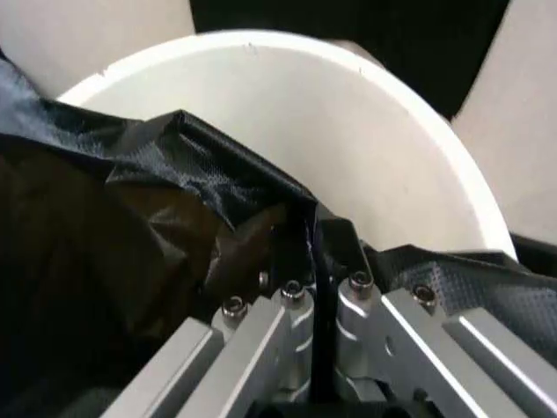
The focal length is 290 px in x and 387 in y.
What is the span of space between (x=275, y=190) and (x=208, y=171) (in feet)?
0.10

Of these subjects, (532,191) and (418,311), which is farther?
(532,191)

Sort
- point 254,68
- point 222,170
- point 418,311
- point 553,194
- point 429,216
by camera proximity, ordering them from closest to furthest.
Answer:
point 418,311
point 222,170
point 429,216
point 254,68
point 553,194

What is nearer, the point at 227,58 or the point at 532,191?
the point at 227,58

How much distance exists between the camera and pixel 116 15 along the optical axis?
395mm

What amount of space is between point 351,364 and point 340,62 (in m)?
0.16

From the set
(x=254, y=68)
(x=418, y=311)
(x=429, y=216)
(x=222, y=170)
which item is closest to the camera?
(x=418, y=311)

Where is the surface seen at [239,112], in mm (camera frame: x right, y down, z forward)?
(-33, -62, 241)

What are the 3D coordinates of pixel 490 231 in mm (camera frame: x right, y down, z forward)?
(101, 8, 135)

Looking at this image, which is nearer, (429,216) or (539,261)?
(429,216)

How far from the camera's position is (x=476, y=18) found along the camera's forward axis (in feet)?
0.70

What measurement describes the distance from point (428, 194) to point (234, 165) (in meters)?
0.12

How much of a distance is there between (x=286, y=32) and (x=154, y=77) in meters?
0.16

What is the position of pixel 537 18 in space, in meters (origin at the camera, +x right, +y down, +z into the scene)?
(0.228, -0.126, 0.252)

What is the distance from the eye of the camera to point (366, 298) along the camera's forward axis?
88mm

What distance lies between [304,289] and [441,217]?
0.11 meters

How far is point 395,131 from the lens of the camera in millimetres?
189

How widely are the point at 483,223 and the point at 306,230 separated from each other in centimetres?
9.0

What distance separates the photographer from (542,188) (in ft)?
1.10

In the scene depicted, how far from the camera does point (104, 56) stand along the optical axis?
447 millimetres

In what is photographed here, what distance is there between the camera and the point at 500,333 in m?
0.07

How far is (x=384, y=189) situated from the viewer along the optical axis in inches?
8.16

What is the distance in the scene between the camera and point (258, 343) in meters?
0.07
